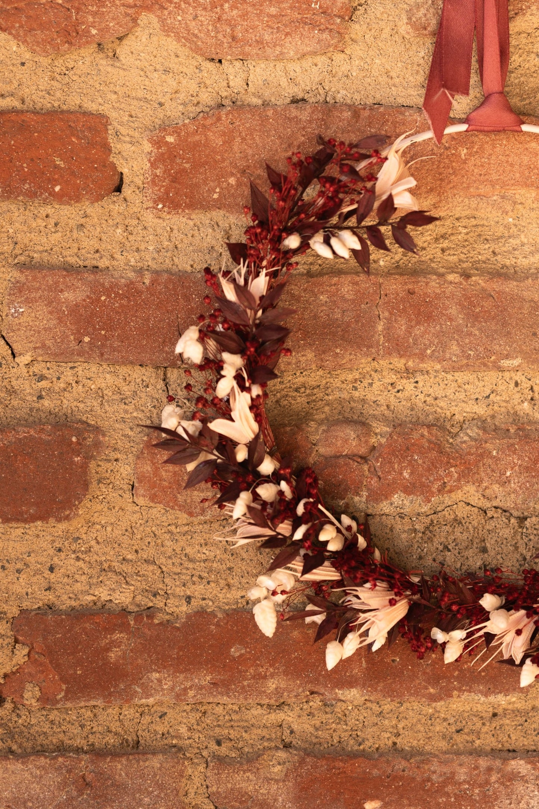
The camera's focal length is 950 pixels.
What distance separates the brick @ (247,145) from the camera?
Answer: Approximately 608 mm
